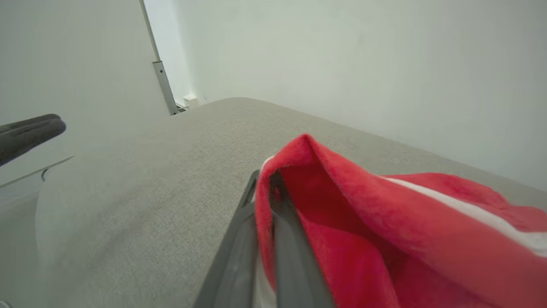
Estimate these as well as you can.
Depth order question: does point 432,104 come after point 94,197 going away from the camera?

yes

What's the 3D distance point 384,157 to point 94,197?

Approximately 41 cm.

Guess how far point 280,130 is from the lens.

Estimated at 37 cm.

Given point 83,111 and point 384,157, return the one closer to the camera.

The closer one is point 384,157.

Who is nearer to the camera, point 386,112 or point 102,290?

It's point 102,290.

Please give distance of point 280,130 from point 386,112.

The distance is about 29 cm.

